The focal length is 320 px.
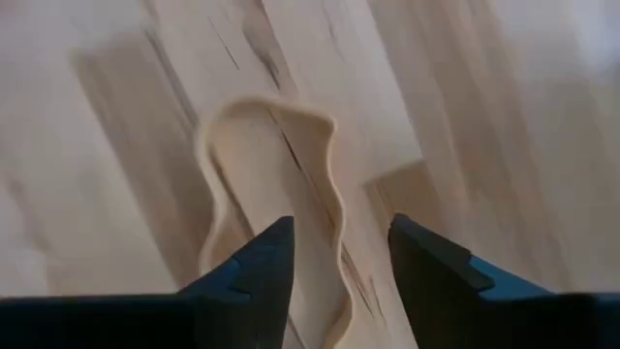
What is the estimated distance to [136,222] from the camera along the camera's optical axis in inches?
5.81

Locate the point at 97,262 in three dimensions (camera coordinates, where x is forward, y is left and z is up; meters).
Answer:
(0.148, 0.104, -0.041)

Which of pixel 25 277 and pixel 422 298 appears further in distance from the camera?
pixel 25 277

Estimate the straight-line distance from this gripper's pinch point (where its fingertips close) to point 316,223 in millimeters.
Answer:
44

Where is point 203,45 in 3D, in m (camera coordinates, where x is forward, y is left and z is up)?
(0.143, 0.051, 0.059)

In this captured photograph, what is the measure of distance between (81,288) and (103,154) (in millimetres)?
65

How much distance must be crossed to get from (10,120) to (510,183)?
0.237 meters

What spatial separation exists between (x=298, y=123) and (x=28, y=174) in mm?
127

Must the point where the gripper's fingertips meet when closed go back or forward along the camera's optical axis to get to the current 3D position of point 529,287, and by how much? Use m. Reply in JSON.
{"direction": "back", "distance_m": 0.049}

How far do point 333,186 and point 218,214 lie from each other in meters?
0.056

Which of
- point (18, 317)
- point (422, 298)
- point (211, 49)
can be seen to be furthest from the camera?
point (211, 49)

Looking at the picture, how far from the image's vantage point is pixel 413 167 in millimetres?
152

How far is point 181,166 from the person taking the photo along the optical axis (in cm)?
14.7

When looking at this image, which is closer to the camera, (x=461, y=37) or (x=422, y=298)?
(x=422, y=298)

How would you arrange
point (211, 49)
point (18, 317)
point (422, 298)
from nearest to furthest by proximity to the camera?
point (18, 317) < point (422, 298) < point (211, 49)

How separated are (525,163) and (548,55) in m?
0.053

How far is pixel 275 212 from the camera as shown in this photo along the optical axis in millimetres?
150

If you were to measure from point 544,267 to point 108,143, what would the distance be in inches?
8.73

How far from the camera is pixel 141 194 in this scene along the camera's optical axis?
147mm

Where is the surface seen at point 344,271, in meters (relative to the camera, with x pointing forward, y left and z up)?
(0.154, -0.014, -0.047)

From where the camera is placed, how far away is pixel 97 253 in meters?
0.148

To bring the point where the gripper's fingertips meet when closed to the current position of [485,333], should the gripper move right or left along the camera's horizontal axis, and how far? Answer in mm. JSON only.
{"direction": "right", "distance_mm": 19}

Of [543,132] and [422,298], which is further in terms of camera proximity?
[543,132]

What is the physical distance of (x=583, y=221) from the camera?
0.158 meters

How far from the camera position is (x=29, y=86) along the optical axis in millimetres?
141

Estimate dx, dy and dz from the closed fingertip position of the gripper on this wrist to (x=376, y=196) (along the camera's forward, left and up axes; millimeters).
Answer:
(43, -19, 8)

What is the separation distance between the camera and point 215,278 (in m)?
0.063
